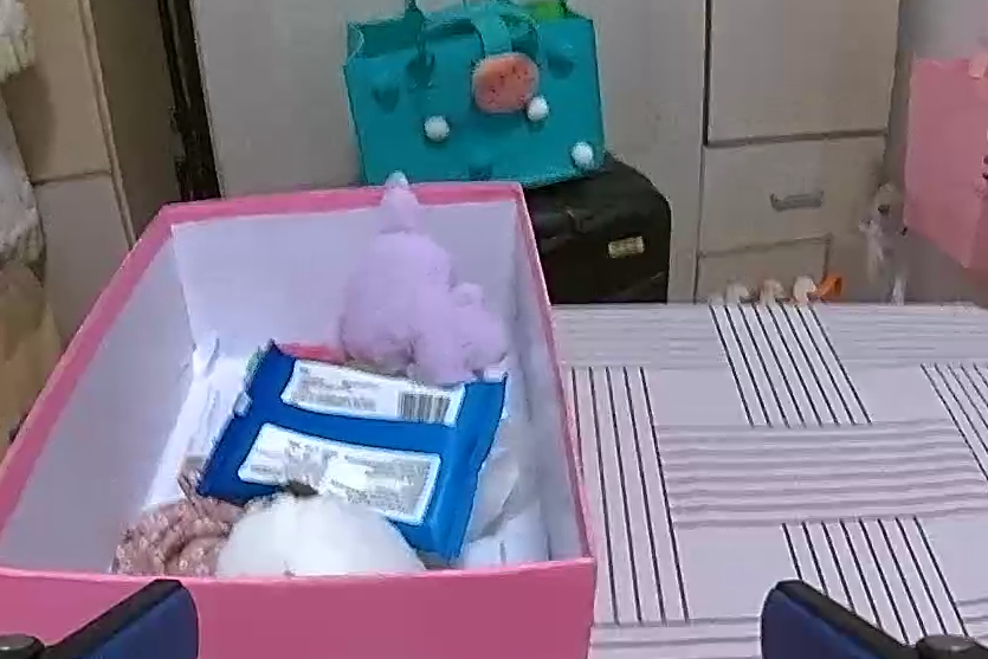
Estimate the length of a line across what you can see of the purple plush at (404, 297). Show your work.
True size ≈ 7.2 cm
Edges: (341, 342), (452, 265)
Size in the image = √((452 - 341)² + (342 - 265)²) = 135 px
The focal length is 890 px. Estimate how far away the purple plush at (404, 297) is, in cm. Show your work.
Depth = focal length × true size / size in the image = 890 × 7.2 / 135 = 47.5 cm
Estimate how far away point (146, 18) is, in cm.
121.4
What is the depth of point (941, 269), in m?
1.17
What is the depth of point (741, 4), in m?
1.13
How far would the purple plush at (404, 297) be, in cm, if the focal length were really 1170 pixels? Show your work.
Depth = focal length × true size / size in the image = 1170 × 7.2 / 135 = 62.4 cm
